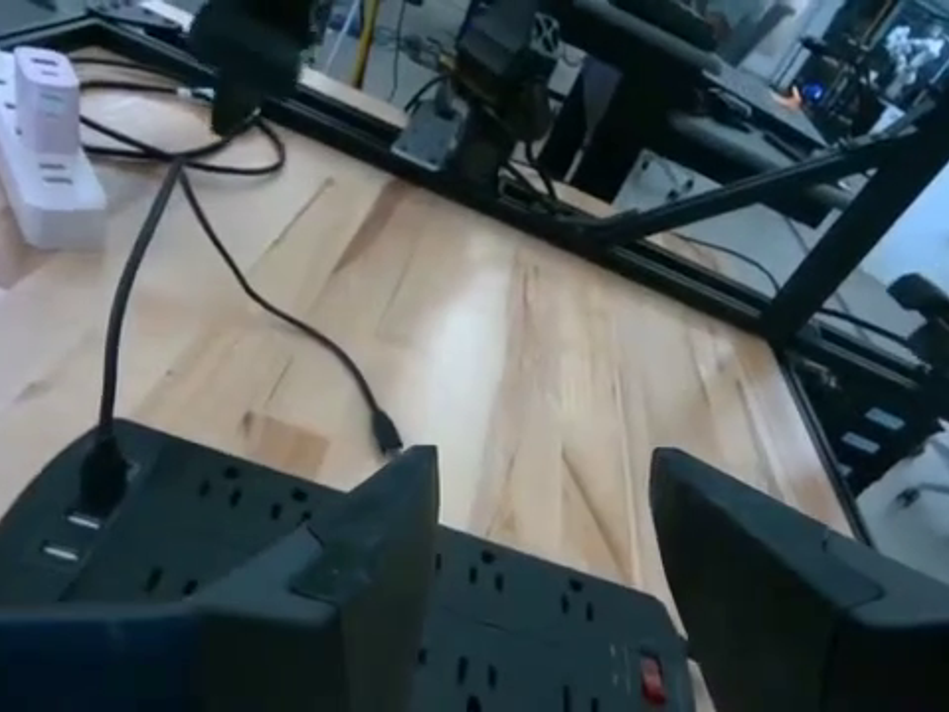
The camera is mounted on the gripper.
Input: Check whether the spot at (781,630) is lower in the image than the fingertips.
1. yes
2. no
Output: 1
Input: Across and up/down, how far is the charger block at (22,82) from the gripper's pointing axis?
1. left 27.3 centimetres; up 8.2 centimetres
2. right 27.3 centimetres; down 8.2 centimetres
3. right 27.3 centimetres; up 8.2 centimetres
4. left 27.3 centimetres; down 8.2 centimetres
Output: 1
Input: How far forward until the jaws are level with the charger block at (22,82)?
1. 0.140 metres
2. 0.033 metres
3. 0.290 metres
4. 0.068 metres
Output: 3
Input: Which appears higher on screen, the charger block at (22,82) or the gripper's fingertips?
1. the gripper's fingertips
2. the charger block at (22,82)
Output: 2
